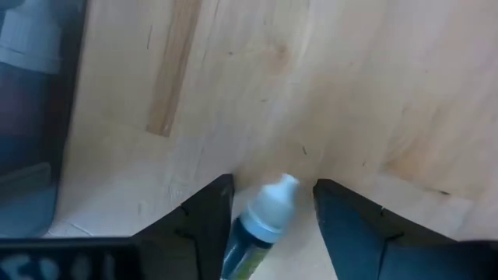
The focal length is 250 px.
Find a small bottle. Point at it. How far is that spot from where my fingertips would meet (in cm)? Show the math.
Where the fingertips would meet: at (274, 186), depth ≈ 11.0 cm
Small bottle: at (261, 222), depth ≈ 10.3 cm
Forward = object depth - fingertip depth = 10.3 - 11.0 = -0.7 cm
Right of the fingertips ≈ -0.6 cm
Down from the fingertips ≈ 1.4 cm
Total distance = √(forward² + right² + down²) = √((-0.7)² + (-0.6)² + 1.4²) = 1.7 cm
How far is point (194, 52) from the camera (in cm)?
10.1
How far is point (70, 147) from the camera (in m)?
0.110
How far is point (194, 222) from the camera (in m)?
0.064
